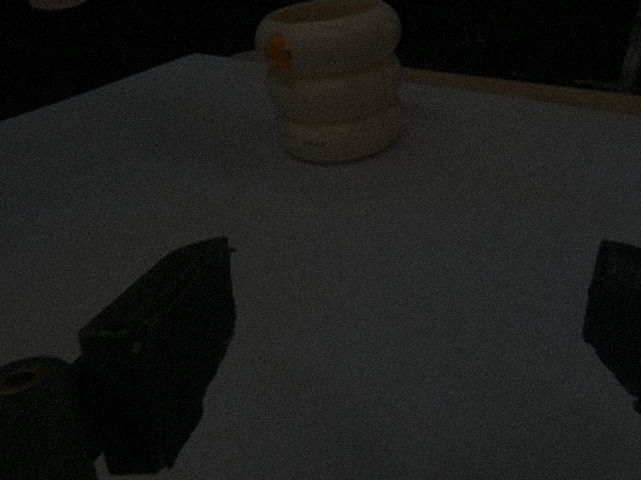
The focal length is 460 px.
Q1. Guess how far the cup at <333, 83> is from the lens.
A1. 12.1 inches

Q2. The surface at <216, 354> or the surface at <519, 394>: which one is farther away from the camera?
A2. the surface at <519, 394>

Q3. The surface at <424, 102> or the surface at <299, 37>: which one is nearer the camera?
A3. the surface at <299, 37>

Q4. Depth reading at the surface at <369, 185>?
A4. 12.4 inches

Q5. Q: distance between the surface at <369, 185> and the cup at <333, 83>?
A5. 2.8 inches

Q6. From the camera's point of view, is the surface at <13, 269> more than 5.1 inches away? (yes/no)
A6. yes

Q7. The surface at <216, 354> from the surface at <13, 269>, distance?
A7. 10.6 inches

